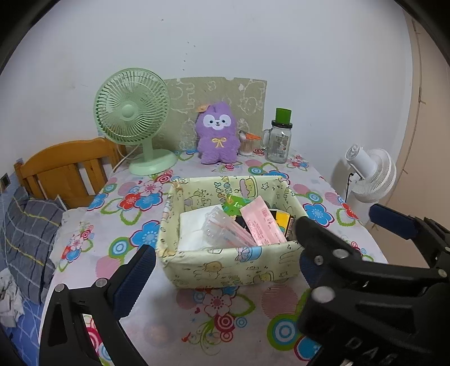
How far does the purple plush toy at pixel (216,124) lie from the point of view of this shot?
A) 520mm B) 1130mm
A
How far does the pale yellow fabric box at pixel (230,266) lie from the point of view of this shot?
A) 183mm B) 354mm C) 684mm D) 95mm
A
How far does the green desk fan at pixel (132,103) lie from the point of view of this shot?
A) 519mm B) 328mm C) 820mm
B
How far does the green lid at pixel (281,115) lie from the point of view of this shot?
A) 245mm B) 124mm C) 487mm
C
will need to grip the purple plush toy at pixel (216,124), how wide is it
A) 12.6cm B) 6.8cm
A
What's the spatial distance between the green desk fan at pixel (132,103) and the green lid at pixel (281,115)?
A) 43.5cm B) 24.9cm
A
